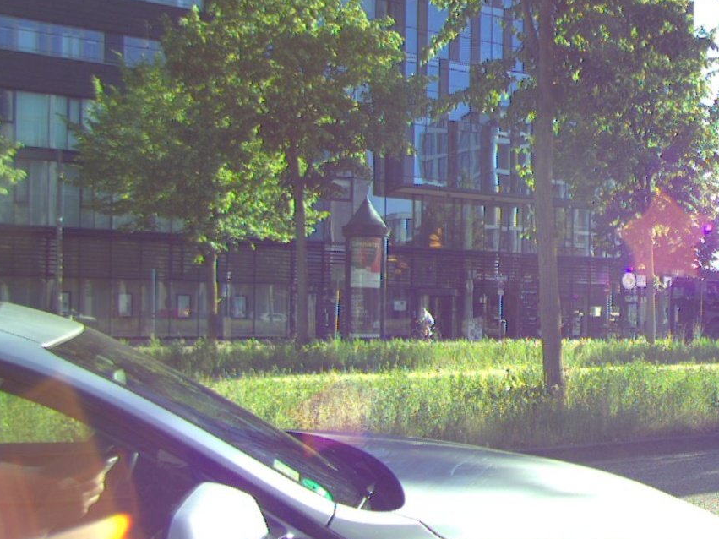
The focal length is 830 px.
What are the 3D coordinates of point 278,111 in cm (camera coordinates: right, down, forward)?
(-167, -333, 1929)

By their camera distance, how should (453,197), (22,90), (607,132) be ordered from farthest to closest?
(453,197), (22,90), (607,132)

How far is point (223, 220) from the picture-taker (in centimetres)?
2780

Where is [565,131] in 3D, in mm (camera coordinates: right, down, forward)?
(5720, -3754, 22834)

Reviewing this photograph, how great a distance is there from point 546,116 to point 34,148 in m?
37.0

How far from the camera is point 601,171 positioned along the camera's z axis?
68.3 feet

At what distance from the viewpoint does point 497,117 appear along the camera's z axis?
8633 millimetres

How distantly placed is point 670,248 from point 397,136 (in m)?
21.6

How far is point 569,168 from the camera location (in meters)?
22.7

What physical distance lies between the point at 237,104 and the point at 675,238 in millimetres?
26828

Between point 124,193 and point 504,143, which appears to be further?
point 124,193

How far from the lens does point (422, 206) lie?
191 feet

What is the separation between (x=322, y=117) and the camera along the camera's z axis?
66.6 feet

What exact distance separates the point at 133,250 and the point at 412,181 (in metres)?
14.2

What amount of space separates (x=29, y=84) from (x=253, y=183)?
18.7m

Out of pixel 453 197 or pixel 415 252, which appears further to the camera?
pixel 415 252

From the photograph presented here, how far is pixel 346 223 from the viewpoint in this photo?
98.5ft

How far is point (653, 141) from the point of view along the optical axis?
21.5 metres

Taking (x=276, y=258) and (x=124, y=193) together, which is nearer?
(x=124, y=193)

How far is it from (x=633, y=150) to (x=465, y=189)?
26.8 metres

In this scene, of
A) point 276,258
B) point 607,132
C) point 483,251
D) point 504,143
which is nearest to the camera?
point 504,143

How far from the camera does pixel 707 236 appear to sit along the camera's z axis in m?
36.0

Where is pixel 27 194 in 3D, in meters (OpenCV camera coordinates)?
(-14.65, -3.21, 42.27)
